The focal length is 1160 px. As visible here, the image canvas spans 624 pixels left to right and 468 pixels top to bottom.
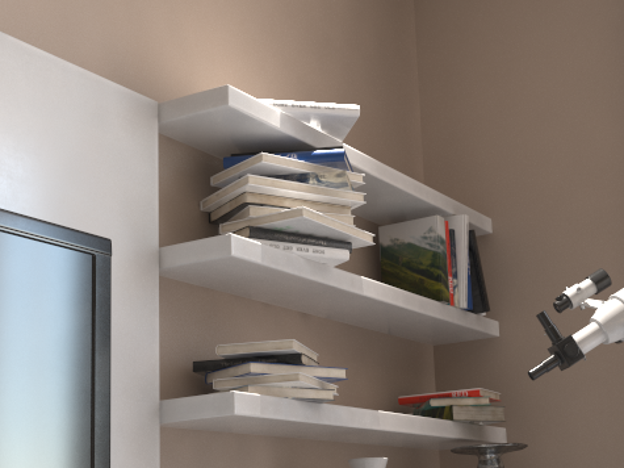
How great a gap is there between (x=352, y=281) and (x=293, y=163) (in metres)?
0.35

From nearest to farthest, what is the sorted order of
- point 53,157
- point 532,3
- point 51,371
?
point 51,371
point 53,157
point 532,3

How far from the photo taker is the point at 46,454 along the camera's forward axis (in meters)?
1.96

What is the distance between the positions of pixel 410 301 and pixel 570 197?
73 centimetres

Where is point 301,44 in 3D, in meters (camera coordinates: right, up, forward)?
(-0.02, 0.52, 3.24)

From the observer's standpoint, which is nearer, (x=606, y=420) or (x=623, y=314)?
(x=623, y=314)

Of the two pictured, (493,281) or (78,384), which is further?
(493,281)

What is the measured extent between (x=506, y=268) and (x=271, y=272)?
1.17 meters

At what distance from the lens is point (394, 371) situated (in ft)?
11.1

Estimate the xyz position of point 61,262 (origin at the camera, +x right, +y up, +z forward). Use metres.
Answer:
(-0.43, -0.05, 2.07)

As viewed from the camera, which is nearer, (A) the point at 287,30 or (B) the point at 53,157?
(B) the point at 53,157

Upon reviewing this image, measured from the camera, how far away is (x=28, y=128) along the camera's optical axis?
2.26 meters

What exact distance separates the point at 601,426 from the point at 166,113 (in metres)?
1.55

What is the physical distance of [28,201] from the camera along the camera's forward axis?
222 centimetres

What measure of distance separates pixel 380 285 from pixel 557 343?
670 mm

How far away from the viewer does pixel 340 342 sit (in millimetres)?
3147

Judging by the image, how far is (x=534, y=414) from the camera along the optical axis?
337cm

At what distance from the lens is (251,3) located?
3.06 m

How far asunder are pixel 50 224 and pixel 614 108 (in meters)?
1.96

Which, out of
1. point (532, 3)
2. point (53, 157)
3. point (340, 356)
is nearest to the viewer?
point (53, 157)

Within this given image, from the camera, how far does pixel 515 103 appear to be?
362 cm

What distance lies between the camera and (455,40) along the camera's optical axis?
379 cm

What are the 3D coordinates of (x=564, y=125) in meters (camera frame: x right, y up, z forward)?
(0.78, 0.33, 3.50)
